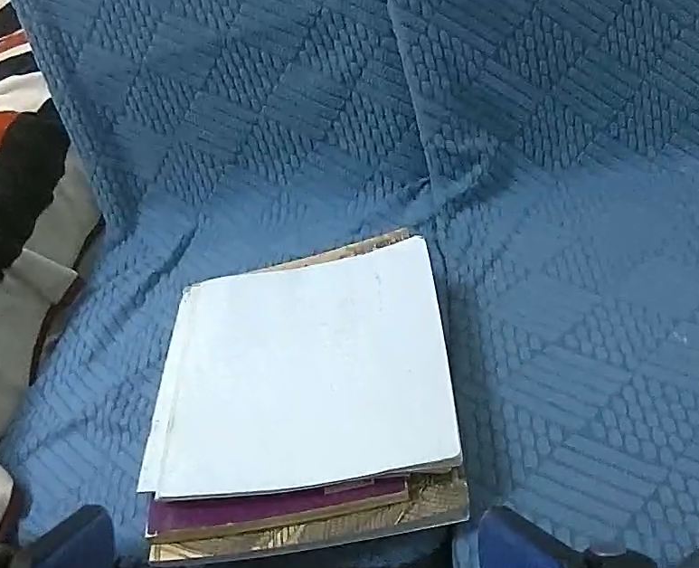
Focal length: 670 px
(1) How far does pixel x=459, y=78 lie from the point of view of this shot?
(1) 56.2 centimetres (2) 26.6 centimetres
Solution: (1)
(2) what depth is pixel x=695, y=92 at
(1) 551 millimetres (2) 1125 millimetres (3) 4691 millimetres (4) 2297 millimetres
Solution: (1)
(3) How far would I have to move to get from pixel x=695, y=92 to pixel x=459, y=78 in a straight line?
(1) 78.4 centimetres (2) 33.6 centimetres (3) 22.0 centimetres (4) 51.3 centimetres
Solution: (3)
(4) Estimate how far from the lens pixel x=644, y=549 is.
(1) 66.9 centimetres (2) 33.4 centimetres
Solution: (2)
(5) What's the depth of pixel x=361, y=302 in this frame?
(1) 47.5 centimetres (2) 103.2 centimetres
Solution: (1)
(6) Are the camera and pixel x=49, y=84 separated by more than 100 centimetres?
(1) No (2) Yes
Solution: (1)
